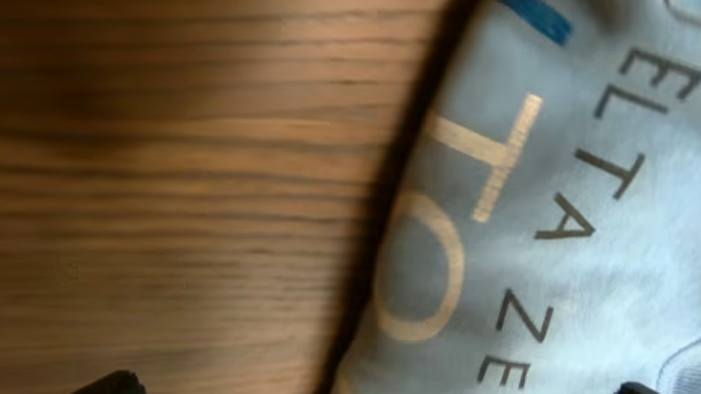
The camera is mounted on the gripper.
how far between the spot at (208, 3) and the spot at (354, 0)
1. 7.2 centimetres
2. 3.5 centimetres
2
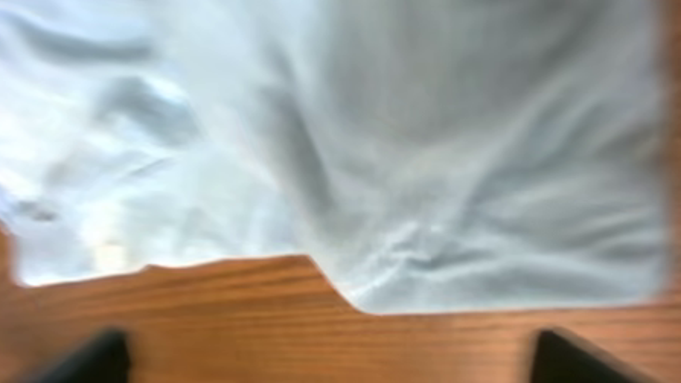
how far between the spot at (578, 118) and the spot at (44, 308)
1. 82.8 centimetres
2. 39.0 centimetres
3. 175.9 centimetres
2
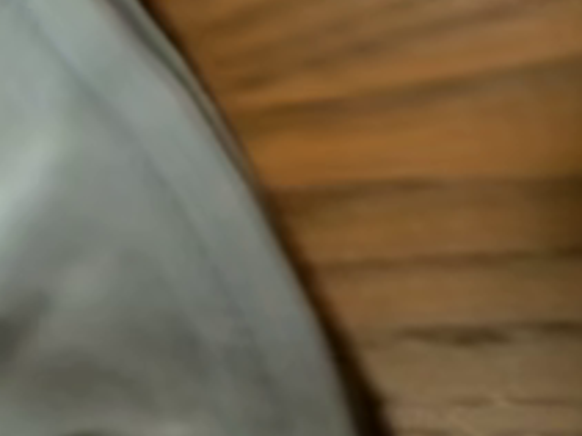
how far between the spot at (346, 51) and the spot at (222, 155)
2.0 centimetres
